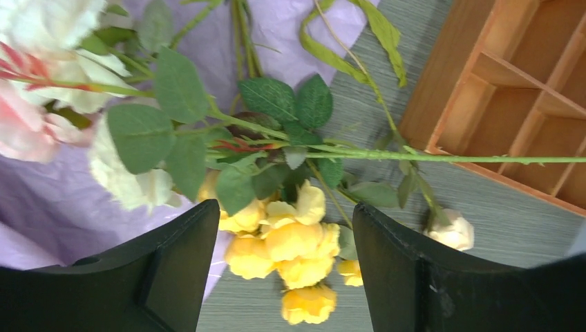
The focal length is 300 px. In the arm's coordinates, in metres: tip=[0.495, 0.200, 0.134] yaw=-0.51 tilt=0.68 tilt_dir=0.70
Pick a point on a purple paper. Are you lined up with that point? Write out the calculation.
Purple paper: at (63, 223)
Going straight down, the gripper lands at: (259, 173)
Error right in the image ≈ -0.141 m
Error up in the image ≈ -0.037 m
Image right, in the arm's axes = (cos(yaw), sin(yaw)) = (cos(-0.51), sin(-0.51)) = (0.873, -0.488)
Image up, in the arm's axes = (-sin(yaw), cos(yaw)) = (0.488, 0.873)
Move = error right · image right + error up · image up = -0.141 · (0.873, -0.488) + (-0.037) · (0.488, 0.873) = (-0.141, 0.037) m
Target = tip + move = (0.495, 0.200) + (-0.141, 0.037) = (0.354, 0.237) m
Length of the move = √((-0.141)² + 0.037²) = 0.146 m
Lined up (within 0.02 m)? 0.146 ≥ 0.02, so no
